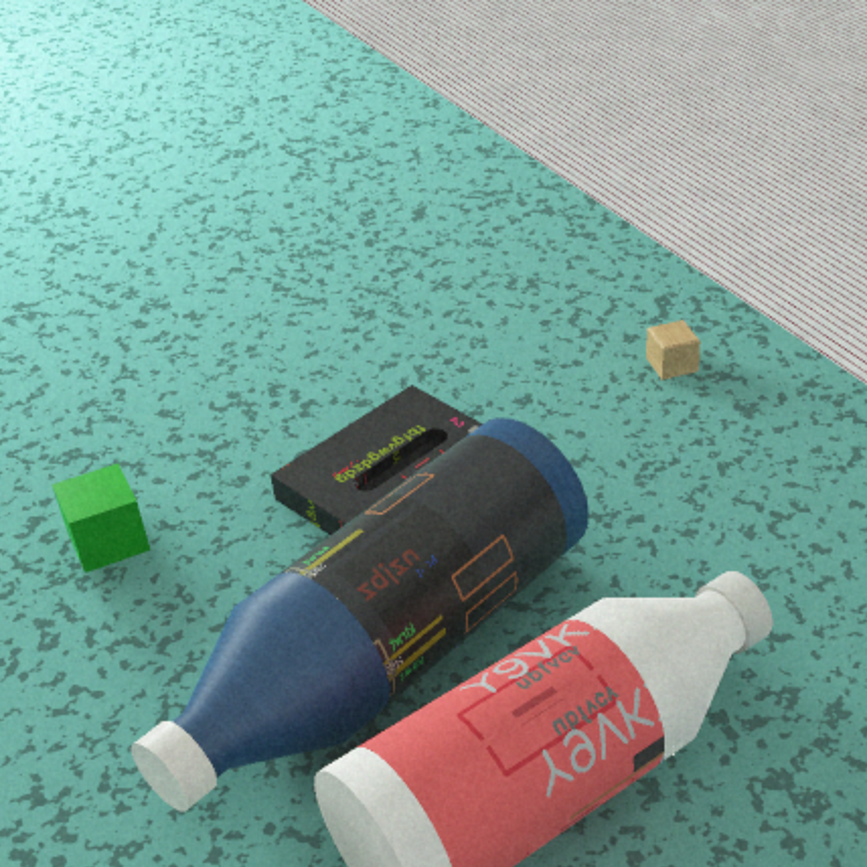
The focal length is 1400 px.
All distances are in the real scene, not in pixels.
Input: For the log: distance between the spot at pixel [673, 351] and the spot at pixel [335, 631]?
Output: 274 millimeters
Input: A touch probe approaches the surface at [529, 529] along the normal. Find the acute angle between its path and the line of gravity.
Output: 64°
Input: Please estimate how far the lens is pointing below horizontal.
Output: 38°
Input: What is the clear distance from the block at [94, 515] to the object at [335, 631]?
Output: 97 millimeters
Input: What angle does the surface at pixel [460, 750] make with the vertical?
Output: 78°
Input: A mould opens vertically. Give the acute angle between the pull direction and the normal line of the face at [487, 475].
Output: 13°
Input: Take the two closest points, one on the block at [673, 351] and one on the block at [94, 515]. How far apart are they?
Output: 266 millimeters
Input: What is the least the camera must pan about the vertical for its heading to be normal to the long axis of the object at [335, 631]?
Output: 47°
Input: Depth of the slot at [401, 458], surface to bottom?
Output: 7 millimeters
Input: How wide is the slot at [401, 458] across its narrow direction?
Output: 13 millimeters
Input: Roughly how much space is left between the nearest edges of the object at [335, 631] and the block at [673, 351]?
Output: 133 millimeters
